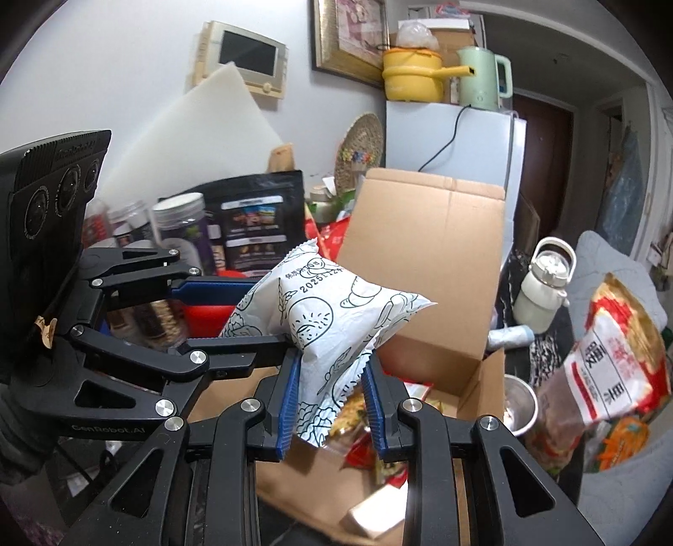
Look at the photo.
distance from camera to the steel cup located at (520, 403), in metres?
Approximately 0.264 metres.

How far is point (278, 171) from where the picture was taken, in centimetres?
Around 32.6 centimetres.

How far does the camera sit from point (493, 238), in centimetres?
It's roughly 30.0 centimetres from the lens.

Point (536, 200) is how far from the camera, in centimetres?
It's about 252.1 centimetres away.

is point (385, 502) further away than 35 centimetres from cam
no

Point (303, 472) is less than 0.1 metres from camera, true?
no

